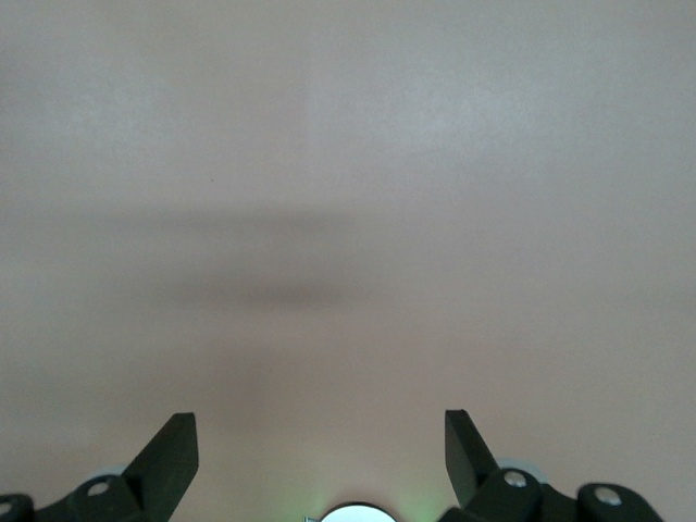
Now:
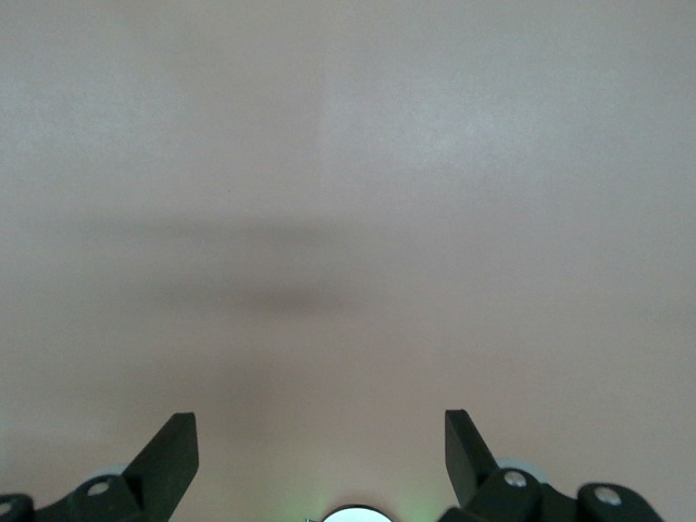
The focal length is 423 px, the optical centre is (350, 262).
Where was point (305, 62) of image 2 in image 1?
[288, 40]
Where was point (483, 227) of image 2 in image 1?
[482, 212]
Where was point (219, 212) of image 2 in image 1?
[203, 203]
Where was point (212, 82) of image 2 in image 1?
[191, 64]
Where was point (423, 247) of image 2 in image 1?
[419, 235]
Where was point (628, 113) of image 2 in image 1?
[635, 86]
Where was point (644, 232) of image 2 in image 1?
[653, 213]
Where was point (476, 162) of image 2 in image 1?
[474, 143]
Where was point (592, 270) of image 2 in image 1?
[598, 254]
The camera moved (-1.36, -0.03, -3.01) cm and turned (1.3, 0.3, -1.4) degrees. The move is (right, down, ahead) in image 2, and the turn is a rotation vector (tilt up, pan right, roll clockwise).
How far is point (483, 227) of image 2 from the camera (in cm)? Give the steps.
In image 1: (482, 212)
Lens distortion: small
With the camera's turn undone = (482, 212) rotated by (-1.3, -0.3, 1.4) degrees = (480, 225)
Shift in x = 480 - 483 = -3 px, too small to triangulate
Estimated depth: about 58.7 cm
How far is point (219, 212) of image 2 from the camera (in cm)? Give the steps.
In image 1: (203, 203)
Lens distortion: small
With the camera's turn undone = (203, 203) rotated by (-1.3, -0.3, 1.4) degrees = (202, 209)
Shift in x = 202 - 219 = -17 px
Pixels from centre = 202 - 350 = -148 px
Depth = (focal length * move right - pixels from centre * move ahead) / shift = (423 * (-1.36) - (-148) * (-3.01)) / (-17) = (-575.28 - 445.48) / (-17) = -1020.76 / (-17) = 60.0 cm
